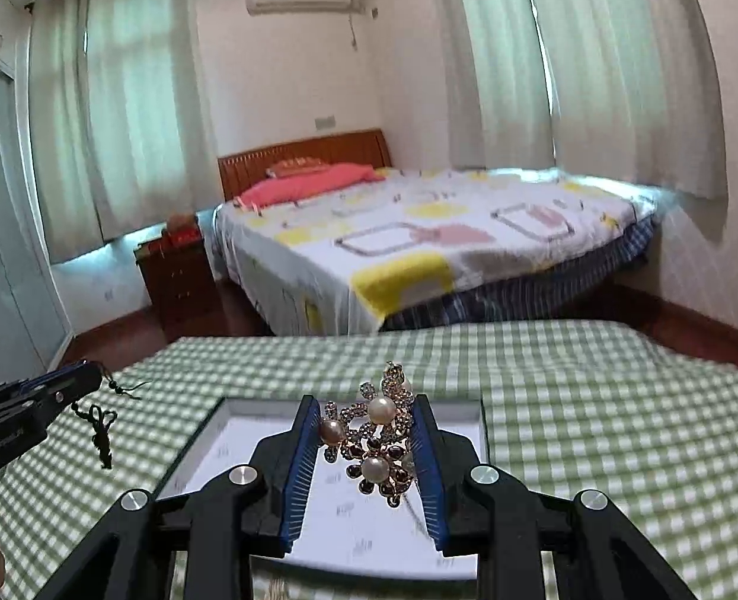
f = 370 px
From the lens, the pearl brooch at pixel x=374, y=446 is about 4.7 in away.
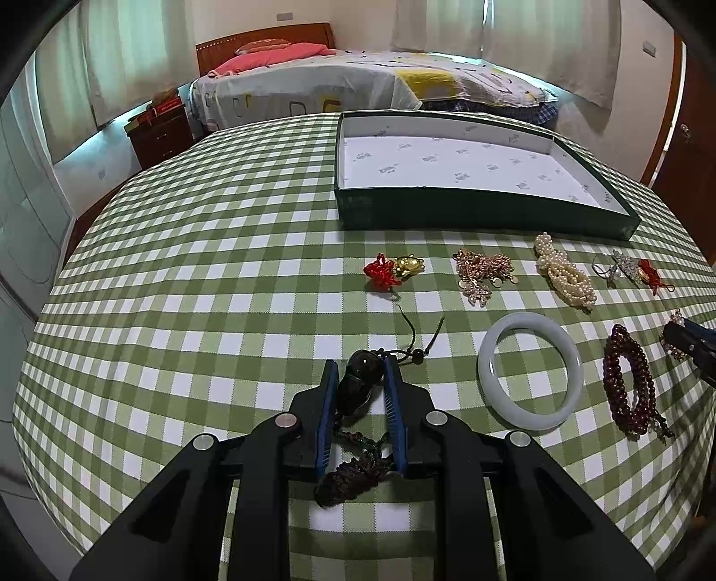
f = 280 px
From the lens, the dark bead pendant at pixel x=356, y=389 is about 4.5 in away.
